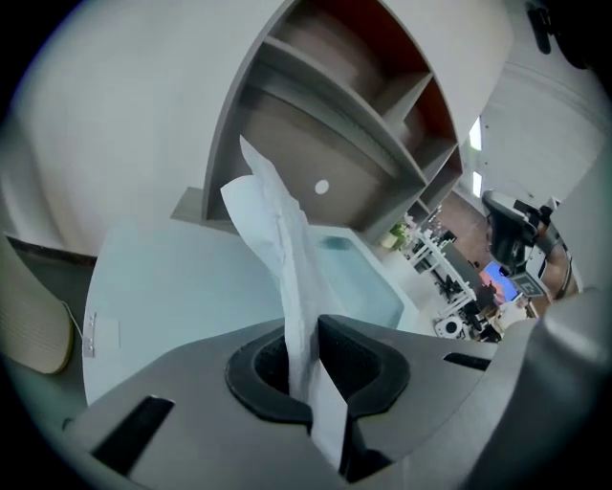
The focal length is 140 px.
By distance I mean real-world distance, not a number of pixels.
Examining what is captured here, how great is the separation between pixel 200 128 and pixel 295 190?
0.30 meters

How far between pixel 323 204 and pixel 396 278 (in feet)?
1.32

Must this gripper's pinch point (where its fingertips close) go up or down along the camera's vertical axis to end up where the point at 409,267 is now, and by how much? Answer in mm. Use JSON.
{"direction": "down", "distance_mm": 74}

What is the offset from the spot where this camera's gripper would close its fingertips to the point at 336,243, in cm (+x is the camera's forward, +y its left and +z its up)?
(29.1, -6.8, 5.5)

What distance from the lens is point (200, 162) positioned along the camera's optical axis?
0.28 meters

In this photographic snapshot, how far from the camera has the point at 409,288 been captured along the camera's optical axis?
0.51 metres

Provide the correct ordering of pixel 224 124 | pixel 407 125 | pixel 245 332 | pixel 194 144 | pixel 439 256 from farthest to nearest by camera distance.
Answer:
pixel 439 256 → pixel 407 125 → pixel 194 144 → pixel 224 124 → pixel 245 332

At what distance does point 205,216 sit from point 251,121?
0.24 meters

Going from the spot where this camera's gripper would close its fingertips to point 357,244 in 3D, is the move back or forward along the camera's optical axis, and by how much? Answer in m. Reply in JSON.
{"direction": "forward", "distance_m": 0.292}

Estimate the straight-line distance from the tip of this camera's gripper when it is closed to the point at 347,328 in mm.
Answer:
33

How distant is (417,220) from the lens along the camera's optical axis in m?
0.66

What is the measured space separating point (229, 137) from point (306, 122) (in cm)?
18.7

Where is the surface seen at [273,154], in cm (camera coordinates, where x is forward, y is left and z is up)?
(33.1, 9.1, 23.0)

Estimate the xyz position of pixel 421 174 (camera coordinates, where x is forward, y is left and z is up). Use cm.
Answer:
(37.6, -36.7, 22.8)

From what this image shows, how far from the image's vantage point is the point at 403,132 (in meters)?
0.38

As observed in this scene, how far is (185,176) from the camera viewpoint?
11.26 inches

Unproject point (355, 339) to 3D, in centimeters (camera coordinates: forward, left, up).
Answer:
(6.8, -2.5, -5.2)

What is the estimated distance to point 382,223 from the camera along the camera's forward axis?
1.890ft

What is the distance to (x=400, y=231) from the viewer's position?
59.3cm

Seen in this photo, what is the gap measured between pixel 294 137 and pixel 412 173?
429 mm

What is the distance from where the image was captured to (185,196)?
0.909 feet

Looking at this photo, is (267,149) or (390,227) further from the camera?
(390,227)

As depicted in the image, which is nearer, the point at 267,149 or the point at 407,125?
the point at 267,149

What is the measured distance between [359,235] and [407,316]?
15.74 inches

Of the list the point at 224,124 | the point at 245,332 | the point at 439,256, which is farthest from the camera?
the point at 439,256

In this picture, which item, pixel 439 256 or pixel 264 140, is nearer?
pixel 264 140

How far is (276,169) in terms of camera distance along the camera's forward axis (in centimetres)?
36.2
